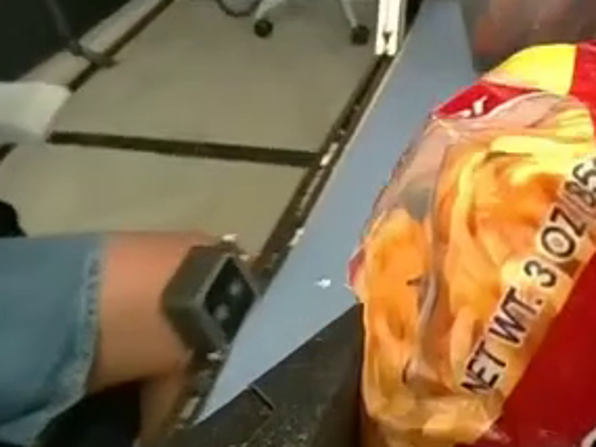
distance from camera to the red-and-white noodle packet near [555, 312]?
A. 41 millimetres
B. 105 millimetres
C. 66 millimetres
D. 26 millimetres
C. 66 millimetres
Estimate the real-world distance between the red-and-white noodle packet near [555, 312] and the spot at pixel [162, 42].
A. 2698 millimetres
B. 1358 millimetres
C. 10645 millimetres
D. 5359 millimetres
A. 2698 millimetres
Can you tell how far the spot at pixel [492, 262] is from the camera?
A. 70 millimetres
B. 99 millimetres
A. 70 millimetres
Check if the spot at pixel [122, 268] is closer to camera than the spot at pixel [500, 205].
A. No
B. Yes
A. No
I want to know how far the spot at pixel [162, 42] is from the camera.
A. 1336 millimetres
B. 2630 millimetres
B. 2630 millimetres
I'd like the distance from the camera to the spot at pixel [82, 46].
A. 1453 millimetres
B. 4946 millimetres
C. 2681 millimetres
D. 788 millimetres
C. 2681 millimetres
